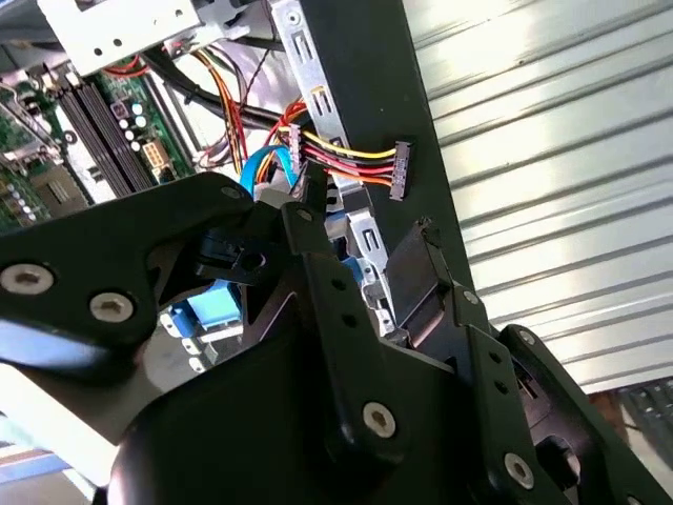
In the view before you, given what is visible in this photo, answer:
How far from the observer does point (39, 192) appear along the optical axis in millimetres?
364

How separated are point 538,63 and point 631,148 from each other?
11.1 centimetres

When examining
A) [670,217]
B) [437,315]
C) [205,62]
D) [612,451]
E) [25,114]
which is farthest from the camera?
[670,217]

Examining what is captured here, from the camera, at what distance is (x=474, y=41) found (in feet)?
1.018

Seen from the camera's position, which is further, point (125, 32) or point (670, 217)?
point (670, 217)

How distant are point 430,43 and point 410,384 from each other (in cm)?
29.8

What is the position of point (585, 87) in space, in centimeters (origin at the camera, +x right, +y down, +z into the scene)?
(19.6, -12.7, 32.2)

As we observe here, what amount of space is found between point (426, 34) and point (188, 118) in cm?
19.8

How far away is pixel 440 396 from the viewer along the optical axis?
0.282 ft

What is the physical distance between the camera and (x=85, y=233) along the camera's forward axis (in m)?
0.075

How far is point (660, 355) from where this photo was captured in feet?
1.438

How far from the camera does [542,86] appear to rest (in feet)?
1.061

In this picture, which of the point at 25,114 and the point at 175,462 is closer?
the point at 175,462

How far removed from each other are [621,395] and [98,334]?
699 mm

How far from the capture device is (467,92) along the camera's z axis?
1.074 ft

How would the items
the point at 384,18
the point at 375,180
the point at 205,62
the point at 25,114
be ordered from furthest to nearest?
the point at 25,114 → the point at 205,62 → the point at 375,180 → the point at 384,18

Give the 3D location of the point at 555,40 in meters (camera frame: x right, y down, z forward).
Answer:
(0.165, -0.157, 0.307)

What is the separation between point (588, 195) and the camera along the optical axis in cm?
36.3

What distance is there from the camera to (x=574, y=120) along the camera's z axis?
0.334 meters

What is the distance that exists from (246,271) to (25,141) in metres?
0.340

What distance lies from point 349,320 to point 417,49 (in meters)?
0.290

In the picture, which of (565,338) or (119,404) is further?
(565,338)

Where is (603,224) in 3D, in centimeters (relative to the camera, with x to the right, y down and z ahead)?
(24.4, -2.3, 37.5)
